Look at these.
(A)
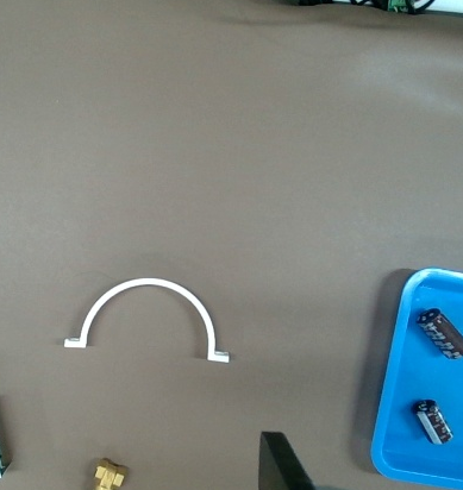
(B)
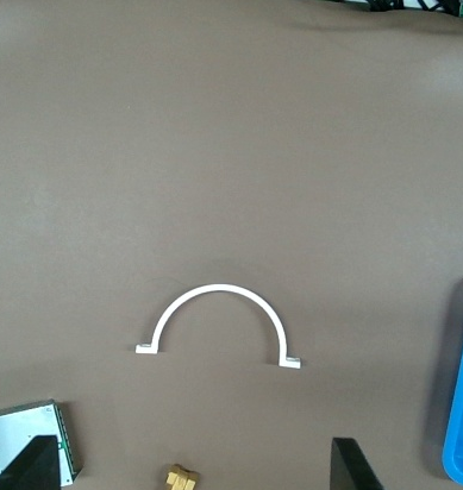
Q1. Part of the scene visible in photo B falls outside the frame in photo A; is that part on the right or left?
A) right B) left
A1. B

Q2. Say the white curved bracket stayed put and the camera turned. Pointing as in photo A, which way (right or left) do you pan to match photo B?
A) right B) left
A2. B

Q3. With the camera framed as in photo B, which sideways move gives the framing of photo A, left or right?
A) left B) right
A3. B

